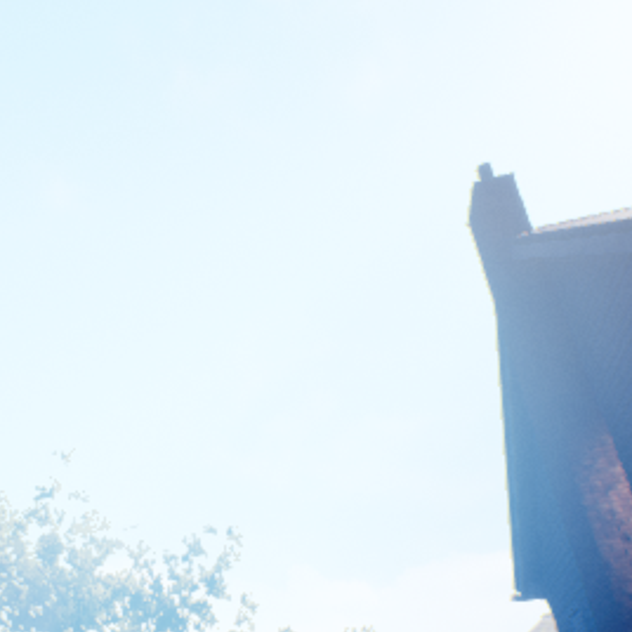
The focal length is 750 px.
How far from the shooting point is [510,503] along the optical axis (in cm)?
1476

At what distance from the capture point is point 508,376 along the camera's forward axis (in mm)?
13940

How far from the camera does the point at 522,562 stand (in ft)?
48.8

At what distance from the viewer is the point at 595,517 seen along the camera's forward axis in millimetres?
10254

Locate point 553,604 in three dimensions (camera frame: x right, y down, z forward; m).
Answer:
(4.33, 5.55, 14.61)

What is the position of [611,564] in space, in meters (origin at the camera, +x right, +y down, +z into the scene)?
(3.56, 3.19, 9.88)

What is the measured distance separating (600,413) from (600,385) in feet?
1.32

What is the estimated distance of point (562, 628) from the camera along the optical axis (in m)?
14.2

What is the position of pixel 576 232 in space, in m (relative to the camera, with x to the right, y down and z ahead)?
(2.80, -0.79, 9.76)

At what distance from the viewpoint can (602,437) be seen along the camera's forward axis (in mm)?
10909

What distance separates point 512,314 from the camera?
12.4m

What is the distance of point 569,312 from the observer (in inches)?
468

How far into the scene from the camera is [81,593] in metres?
37.7
